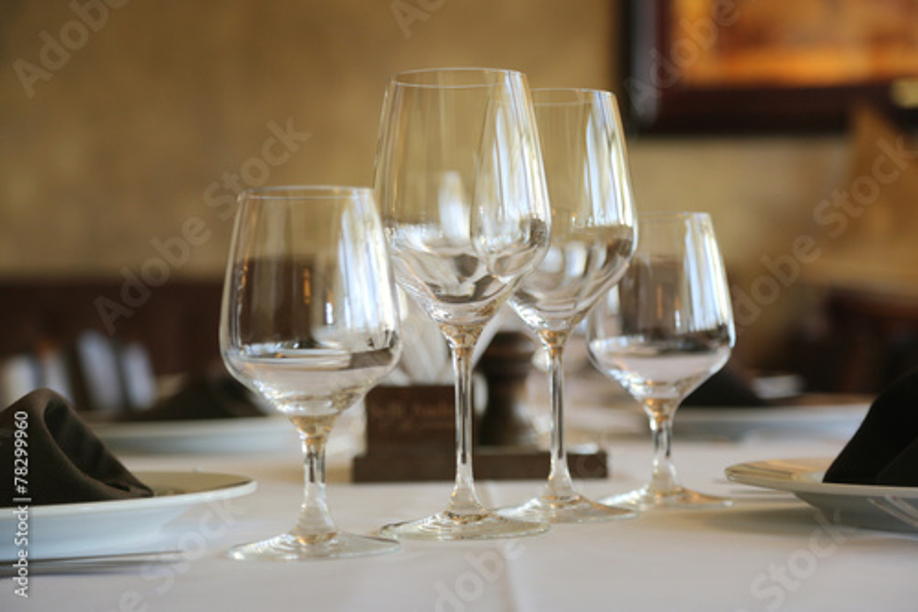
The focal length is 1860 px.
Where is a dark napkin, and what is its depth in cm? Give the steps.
Pixel: (202, 401)
Endpoints: (118, 418), (252, 396)
Apparent size = √((252 − 118)² + (418 − 396)²) = 136 px
Actual size ≈ 11.1 cm
Distance from the camera = focal length × actual size ÷ apparent size = 1860 × 11.1 ÷ 136 = 151.8 cm
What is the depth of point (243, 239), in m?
0.880
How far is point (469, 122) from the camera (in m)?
0.937
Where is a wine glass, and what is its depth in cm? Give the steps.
Pixel: (461, 234)
Endpoints: (458, 68), (465, 539)
Apparent size = √((465 − 458)² + (539 − 68)²) = 471 px
Actual size ≈ 23.7 cm
Distance from the camera = focal length × actual size ÷ apparent size = 1860 × 23.7 ÷ 471 = 93.6 cm
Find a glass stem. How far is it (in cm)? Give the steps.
Pixel: (463, 429)
Endpoints: (461, 335), (465, 513)
Apparent size = √((465 − 461)² + (513 − 335)²) = 178 px
Actual size ≈ 9.1 cm
Distance from the camera = focal length × actual size ÷ apparent size = 1860 × 9.1 ÷ 178 = 95.1 cm
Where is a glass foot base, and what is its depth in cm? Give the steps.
Pixel: (313, 548)
Endpoints: (226, 552), (397, 544)
Apparent size = √((397 − 226)² + (552 − 544)²) = 171 px
Actual size ≈ 8.1 cm
Distance from the camera = focal length × actual size ÷ apparent size = 1860 × 8.1 ÷ 171 = 88.1 cm
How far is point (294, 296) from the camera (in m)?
0.858
